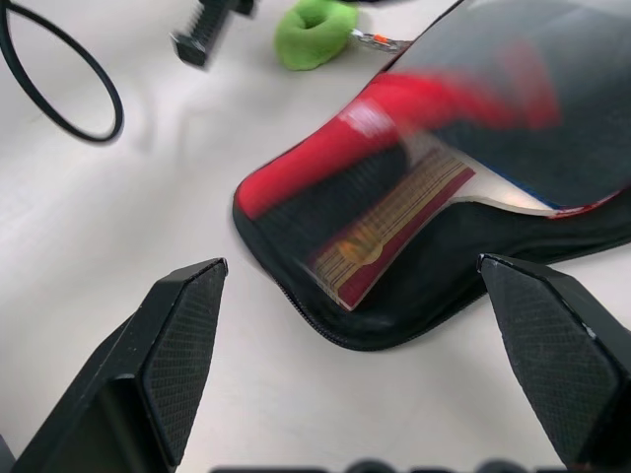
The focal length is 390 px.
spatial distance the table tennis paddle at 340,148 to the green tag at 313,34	12.3 cm
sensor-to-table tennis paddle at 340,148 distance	21.6 cm
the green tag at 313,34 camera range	28.5 cm
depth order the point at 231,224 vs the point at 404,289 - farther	The point at 231,224
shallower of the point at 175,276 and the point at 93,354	The point at 93,354
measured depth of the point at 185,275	8.5 cm
